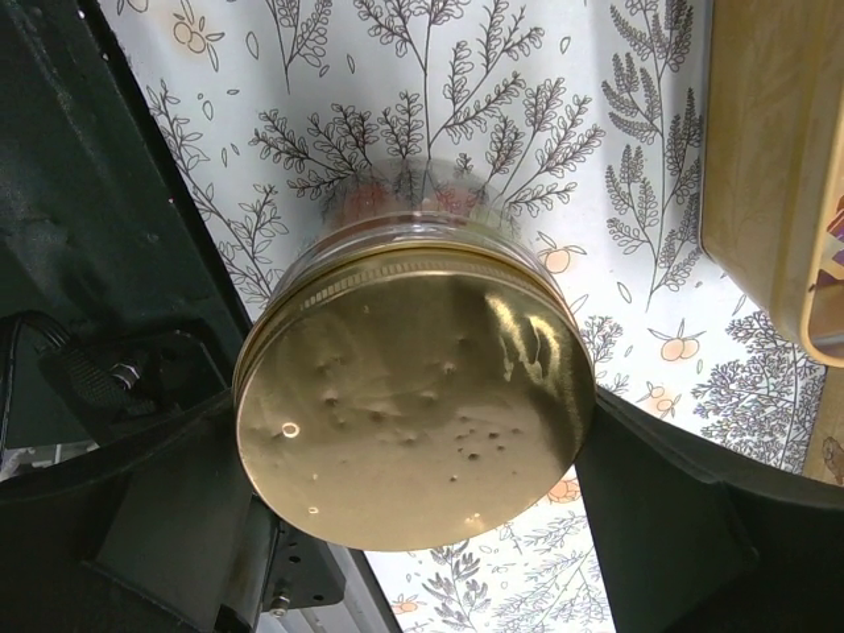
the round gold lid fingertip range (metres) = 0.04
